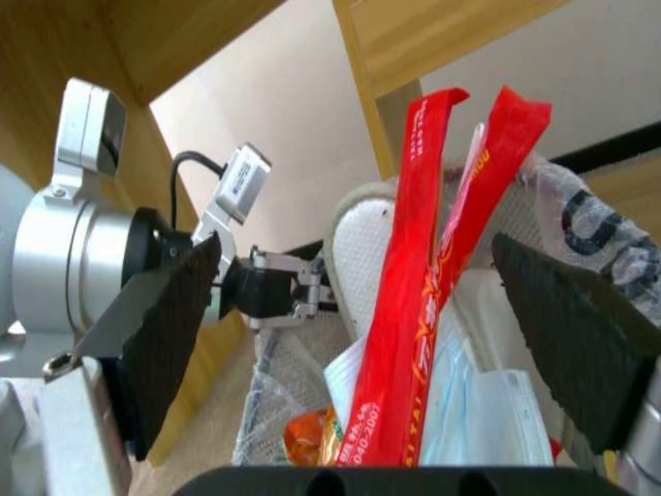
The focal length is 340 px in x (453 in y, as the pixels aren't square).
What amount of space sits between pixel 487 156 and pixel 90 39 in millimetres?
903

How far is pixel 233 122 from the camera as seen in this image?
1097 mm

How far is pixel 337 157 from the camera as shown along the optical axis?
3.441 ft

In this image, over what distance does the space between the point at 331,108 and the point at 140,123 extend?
0.51 meters

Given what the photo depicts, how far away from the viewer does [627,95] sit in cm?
81.1

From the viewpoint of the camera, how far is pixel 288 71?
993mm

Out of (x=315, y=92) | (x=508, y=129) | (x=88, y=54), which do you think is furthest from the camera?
(x=315, y=92)

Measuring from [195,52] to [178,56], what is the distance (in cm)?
4.8

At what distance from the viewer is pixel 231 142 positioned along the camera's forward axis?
1.12 m

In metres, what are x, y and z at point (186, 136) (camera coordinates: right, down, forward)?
(-0.490, -0.280, 1.161)

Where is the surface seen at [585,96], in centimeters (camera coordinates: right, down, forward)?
(65.1, -27.9, 83.5)

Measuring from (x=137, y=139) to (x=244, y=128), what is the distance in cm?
34.7

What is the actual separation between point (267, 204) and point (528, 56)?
833mm

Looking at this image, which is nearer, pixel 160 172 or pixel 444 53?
pixel 444 53

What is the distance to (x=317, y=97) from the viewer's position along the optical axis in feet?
3.28

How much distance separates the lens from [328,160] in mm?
1059

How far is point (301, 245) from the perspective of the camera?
1.20m

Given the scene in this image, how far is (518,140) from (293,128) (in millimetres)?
919

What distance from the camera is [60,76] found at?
2.283 ft

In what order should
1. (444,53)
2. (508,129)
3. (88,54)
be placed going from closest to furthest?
(508,129), (444,53), (88,54)

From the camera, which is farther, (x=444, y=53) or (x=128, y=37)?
(x=128, y=37)

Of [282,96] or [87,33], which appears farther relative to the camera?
[282,96]

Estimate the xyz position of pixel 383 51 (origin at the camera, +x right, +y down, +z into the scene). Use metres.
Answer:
(0.056, -0.148, 0.343)
